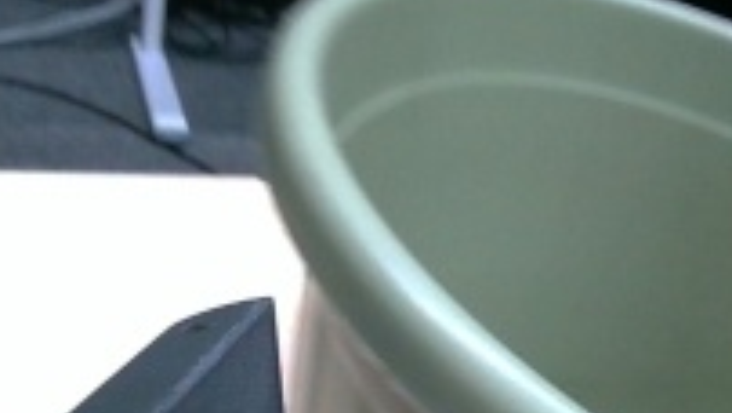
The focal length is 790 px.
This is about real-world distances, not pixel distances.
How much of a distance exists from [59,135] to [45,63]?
11.56 inches

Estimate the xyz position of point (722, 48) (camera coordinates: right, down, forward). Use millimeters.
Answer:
(107, -48, 226)

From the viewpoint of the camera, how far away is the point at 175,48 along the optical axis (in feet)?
7.044

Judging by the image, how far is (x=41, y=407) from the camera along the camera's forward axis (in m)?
0.316

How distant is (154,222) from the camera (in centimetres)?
42.4

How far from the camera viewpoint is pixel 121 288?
0.379 m

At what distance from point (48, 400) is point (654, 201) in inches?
9.27

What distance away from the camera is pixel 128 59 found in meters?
2.034

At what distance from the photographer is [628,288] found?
239 millimetres

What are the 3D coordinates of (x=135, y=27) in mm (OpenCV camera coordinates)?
(-554, -441, 2175)

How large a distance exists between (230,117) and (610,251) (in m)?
1.742

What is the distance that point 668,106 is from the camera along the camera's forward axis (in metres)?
0.233

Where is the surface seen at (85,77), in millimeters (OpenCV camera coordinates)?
(-598, -275, 1922)

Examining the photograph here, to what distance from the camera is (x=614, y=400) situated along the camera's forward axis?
238 mm

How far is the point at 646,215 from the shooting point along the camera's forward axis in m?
0.237
